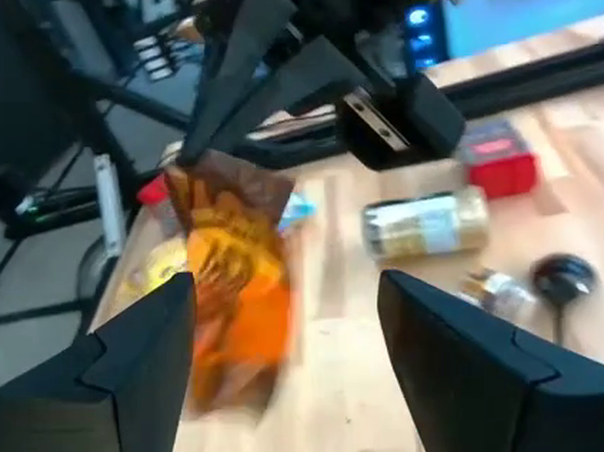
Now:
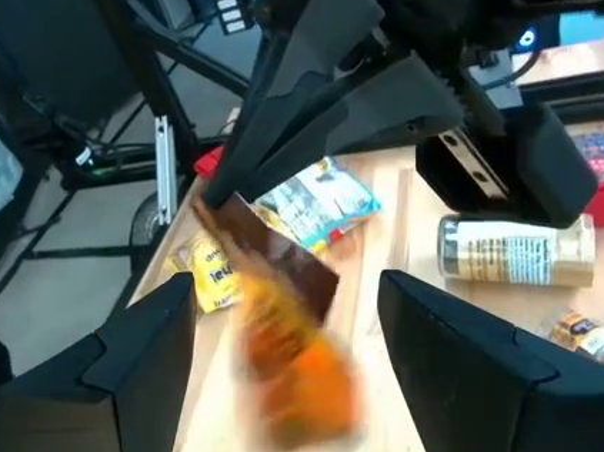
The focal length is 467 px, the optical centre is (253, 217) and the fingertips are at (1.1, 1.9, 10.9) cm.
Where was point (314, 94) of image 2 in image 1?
[253, 75]
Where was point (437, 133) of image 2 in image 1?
[348, 102]
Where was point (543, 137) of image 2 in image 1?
[422, 90]
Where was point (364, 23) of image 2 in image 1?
[283, 17]
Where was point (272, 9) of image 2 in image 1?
[211, 19]
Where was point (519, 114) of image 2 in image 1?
[405, 83]
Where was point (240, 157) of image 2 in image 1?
[203, 127]
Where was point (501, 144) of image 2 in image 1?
[395, 104]
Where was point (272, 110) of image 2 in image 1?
[223, 87]
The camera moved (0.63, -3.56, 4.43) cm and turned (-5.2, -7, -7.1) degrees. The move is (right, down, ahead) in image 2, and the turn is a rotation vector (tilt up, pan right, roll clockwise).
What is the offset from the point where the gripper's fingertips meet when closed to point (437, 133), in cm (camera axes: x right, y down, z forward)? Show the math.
Same point in image 1: (348, 102)
Lens distortion: small
Corrected for the turn = (348, 102) rotated by (5.2, 7, 7.1) degrees = (430, 68)
Parallax in y = 68 − 133 = -65 px
Pixels from centre = 68 − 217 = -149 px
Depth = (focal length × move down − pixels from centre × move ahead) / parallax = (467 × (-3.56) − (-149) × 4.43) / (-65) = (-1662.52 − (-660.07)) / (-65) = -1002.45 / (-65) = 15.4 cm
Right of the camera = (x − centre x) × depth / focal length = (437 − 253) × 15.4 / 467 = 6.1 cm
Down from the camera = (y − centre y) × depth / focal length = (133 − 217) × 15.4 / 467 = -2.8 cm
Offset = (right, down, depth) − fingertips = (6.1, -2.8, 15.4) − (1.1, 1.9, 10.9) = (5.0, -4.7, 4.5) cm
Between the fingers? no
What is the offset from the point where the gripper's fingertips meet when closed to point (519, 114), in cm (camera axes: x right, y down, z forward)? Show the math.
Same point in image 1: (405, 83)
Lens distortion: small
Corrected for the turn = (405, 83) rotated by (5.2, 7, 7.1) degrees = (497, 53)
Parallax in y = 53 − 114 = -61 px
Pixels from centre = 53 − 217 = -164 px
Depth = (focal length × move down − pixels from centre × move ahead) / parallax = (467 × (-3.56) − (-164) × 4.43) / (-61) = (-1662.52 − (-726.52)) / (-61) = -936 / (-61) = 15.3 cm
Right of the camera = (x − centre x) × depth / focal length = (519 − 253) × 15.3 / 467 = 8.7 cm
Down from the camera = (y − centre y) × depth / focal length = (114 − 217) × 15.3 / 467 = -3.4 cm
Offset = (right, down, depth) − fingertips = (8.7, -3.4, 15.3) − (1.1, 1.9, 10.9) = (7.6, -5.3, 4.4) cm
Between the fingers? no
